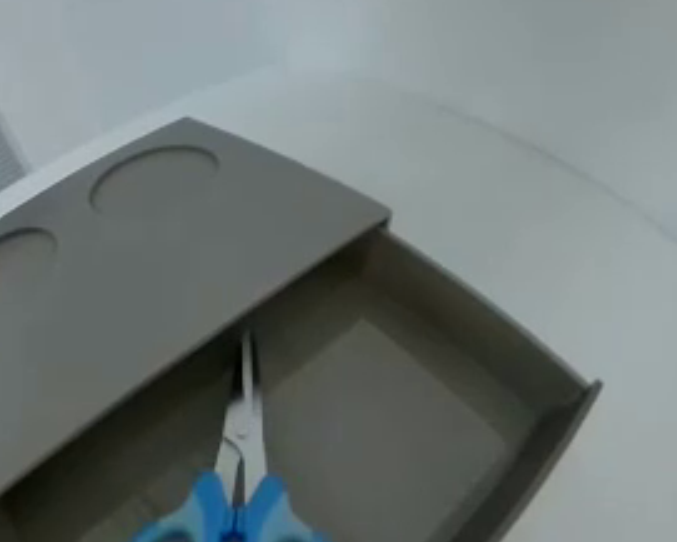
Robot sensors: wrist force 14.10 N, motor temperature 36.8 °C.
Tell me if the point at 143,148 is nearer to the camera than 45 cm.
Yes.
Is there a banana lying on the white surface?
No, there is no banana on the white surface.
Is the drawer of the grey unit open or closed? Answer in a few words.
It is open.
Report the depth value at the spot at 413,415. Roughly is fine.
17 cm.
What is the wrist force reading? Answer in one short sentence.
The wrist force reading is 14.10 N.
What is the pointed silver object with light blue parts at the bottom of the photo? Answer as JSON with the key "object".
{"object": "scissors"}
